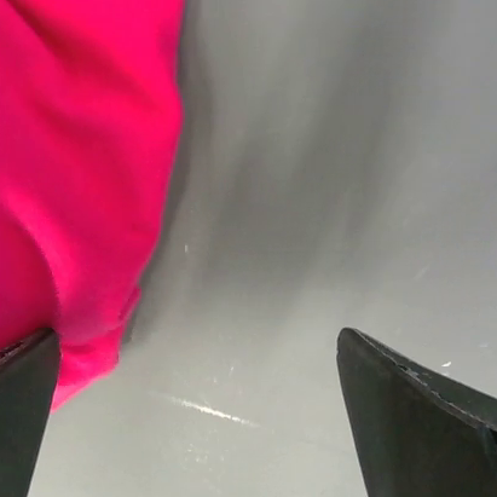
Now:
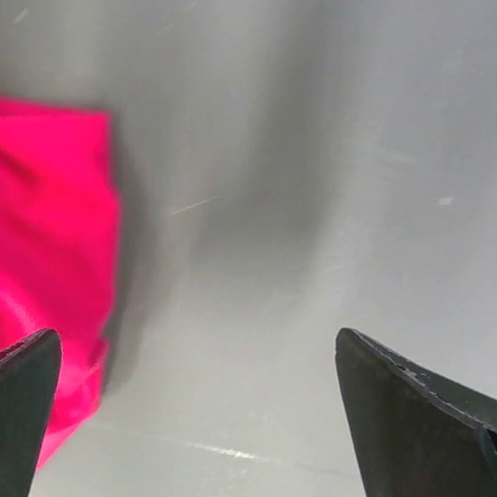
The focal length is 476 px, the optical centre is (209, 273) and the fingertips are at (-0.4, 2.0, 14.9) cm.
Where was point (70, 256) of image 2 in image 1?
[115, 171]
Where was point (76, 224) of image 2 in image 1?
[127, 129]
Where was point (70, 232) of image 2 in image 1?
[118, 139]
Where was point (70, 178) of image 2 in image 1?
[126, 65]
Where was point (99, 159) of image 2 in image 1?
[165, 46]
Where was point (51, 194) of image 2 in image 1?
[98, 82]
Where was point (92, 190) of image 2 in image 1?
[152, 86]
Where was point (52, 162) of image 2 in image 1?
[105, 40]
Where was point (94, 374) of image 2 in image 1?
[117, 329]
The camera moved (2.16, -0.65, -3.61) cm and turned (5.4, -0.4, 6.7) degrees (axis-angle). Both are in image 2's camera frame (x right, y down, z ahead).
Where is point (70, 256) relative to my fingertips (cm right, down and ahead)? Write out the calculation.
In image 1: (115, 171)
Lens distortion: small
With the camera's turn undone = (115, 171) rotated by (-5.4, 0.4, -6.7) degrees = (111, 228)
Shift in x = 111 - 70 = 41 px
Pixels from centre = 111 - 209 = -98 px
Depth = (focal length * move right - pixels from centre * move ahead) / shift = (476 * 2.16 - (-98) * (-3.61)) / 41 = (1028.16 - 353.78) / 41 = 674.38 / 41 = 16.4 cm
Right of the camera = (x - centre x) * depth / focal length = (70 - 209) * 16.4 / 476 = -4.8 cm
Down from the camera = (y - centre y) * depth / focal length = (256 - 273) * 16.4 / 476 = -0.6 cm
Offset = (right, down, depth) - fingertips = (-4.8, -0.6, 16.4) - (-0.4, 2.0, 14.9) = (-4.4, -2.6, 1.5) cm
Is that point where the fingertips would close? no
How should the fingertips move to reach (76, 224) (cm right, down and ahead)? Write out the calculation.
In image 1: (127, 129)
Lens distortion: small
With the camera's turn undone = (127, 129) rotated by (-5.4, 0.4, -6.7) degrees = (119, 187)
Shift in x = 119 - 76 = 43 px
Pixels from centre = 119 - 209 = -90 px
Depth = (focal length * move right - pixels from centre * move ahead) / shift = (476 * 2.16 - (-90) * (-3.61)) / 43 = (1028.16 - 324.9) / 43 = 703.26 / 43 = 16.4 cm
Right of the camera = (x - centre x) * depth / focal length = (76 - 209) * 16.4 / 476 = -4.6 cm
Down from the camera = (y - centre y) * depth / focal length = (224 - 273) * 16.4 / 476 = -1.7 cm
Offset = (right, down, depth) - fingertips = (-4.6, -1.7, 16.4) - (-0.4, 2.0, 14.9) = (-4.2, -3.7, 1.5) cm
Is that point where the fingertips would close? no
